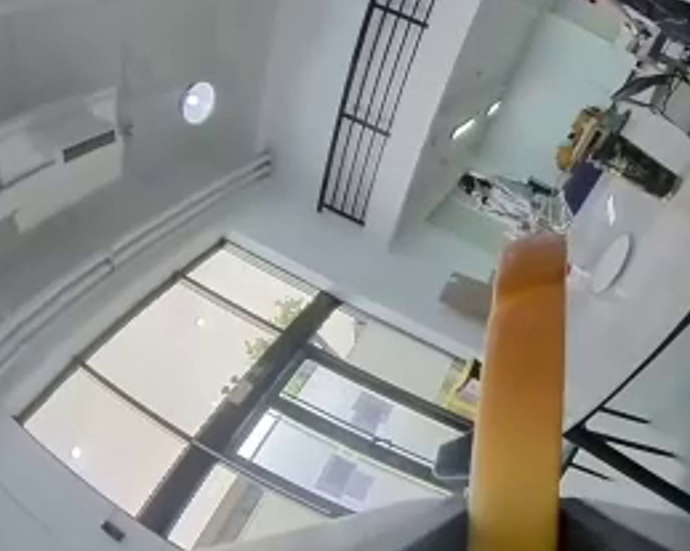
**For this image, determine the depth of the bread seen at <515, 432>. Roughly is fine. Say it as you would aloud.**
nine centimetres

**For this image, determine the depth of the spot at pixel <305, 81>. Roughly is fine. Say it as you would aloud.**
five hundred seventy centimetres

**For this image, determine the depth of the spot at pixel <182, 46>. Roughly is fine. Say it as you would aloud.**
four hundred seventy-nine centimetres

**For this image, determine the depth of the spot at pixel <390, 27>. Roughly is fine. Say it as you would aloud.**
four hundred seventy-five centimetres

**For this image, determine the depth of the spot at pixel <638, 536>. Roughly is fine. Say it as you would aloud.**
six centimetres

**For this image, determine the depth of the spot at pixel <179, 509>. Roughly is fine. Say it as you would aloud.**
three hundred fifty-eight centimetres

**Checking: how far is the spot at pixel <422, 19> from my camera right now? Roughly is fine. Say it as you would aloud.**
four hundred forty-nine centimetres

**How far does the spot at pixel <438, 283> lie from the point of view of this shot? Roughly is fine. Say it as you would aloud.**
five hundred sixty-nine centimetres

